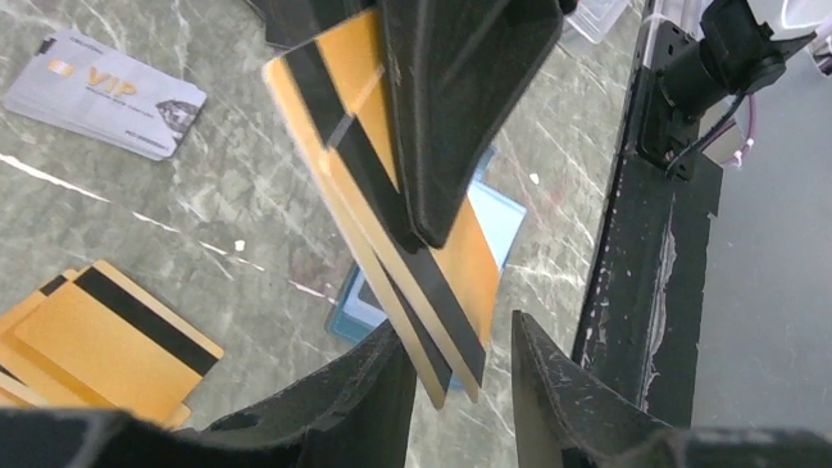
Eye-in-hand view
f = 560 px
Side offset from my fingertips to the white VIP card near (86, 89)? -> left 0.239 m
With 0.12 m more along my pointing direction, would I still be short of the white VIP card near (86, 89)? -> yes
